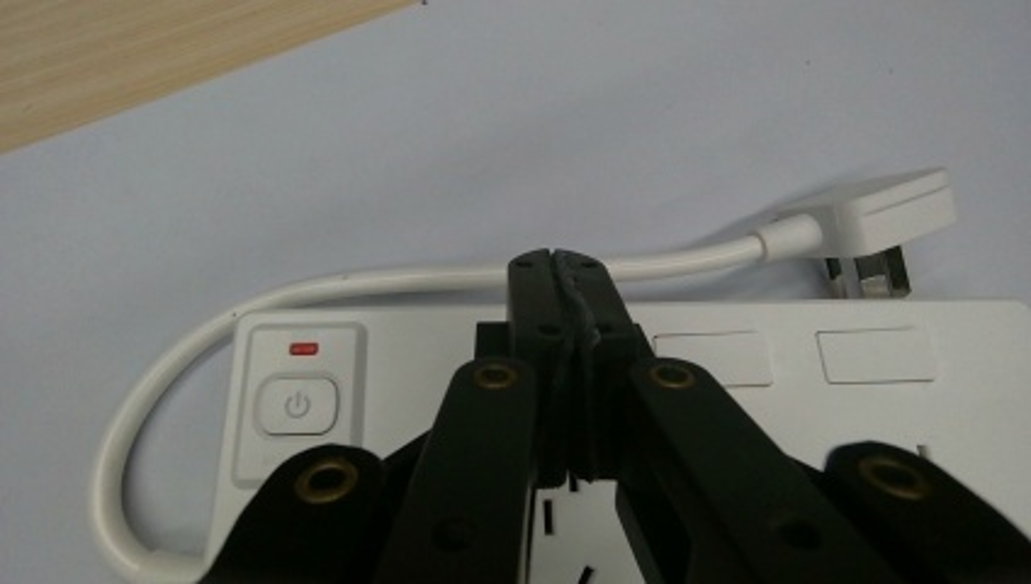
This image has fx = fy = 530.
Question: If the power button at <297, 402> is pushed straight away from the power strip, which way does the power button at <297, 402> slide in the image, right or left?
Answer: left

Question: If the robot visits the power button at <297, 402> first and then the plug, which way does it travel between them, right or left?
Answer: right

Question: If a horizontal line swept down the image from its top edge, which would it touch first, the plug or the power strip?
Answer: the plug

